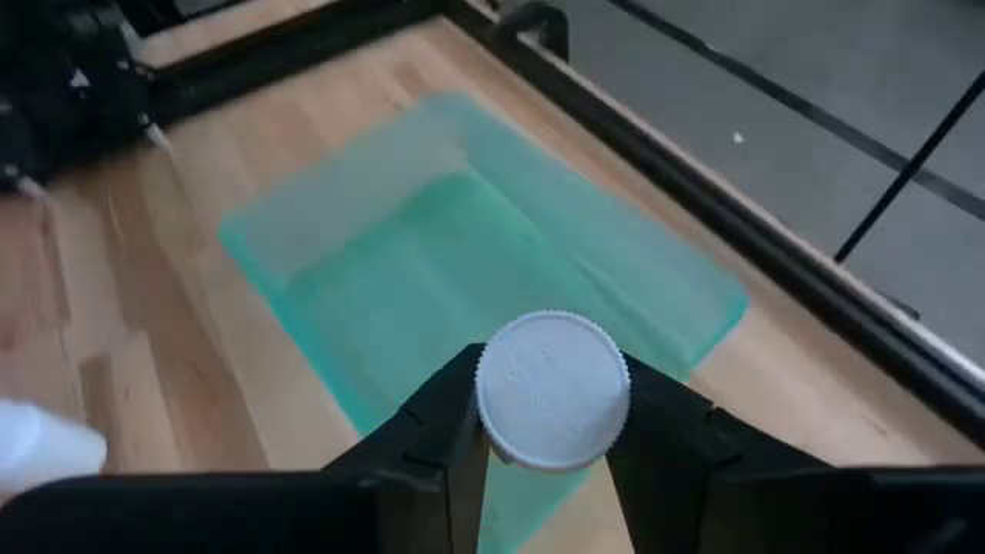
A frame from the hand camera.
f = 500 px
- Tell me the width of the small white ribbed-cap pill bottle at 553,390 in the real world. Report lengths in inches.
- About 1.1 in, judging by the image.
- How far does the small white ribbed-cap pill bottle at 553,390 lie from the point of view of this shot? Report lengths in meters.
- It's roughly 0.086 m from the lens.
